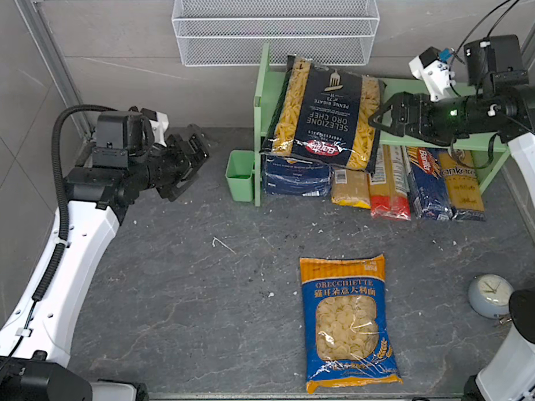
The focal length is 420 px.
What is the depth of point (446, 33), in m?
1.035
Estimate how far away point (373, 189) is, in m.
0.911
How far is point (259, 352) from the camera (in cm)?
83.6
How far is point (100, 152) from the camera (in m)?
0.574
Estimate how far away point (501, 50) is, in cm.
54.3
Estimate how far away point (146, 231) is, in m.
1.014
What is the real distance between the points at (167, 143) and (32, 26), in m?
0.567
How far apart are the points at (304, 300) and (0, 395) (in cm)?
58.5
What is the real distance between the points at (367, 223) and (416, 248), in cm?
12.6
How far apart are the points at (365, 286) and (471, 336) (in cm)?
23.6
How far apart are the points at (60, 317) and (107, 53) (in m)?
0.801
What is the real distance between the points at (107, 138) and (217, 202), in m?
0.526
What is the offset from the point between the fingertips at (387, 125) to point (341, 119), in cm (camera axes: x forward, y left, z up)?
5.4, 7.0, 1.6
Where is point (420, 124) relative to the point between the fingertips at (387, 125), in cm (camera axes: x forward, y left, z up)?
-11.0, -1.8, -0.8
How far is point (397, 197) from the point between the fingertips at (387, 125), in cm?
21.9
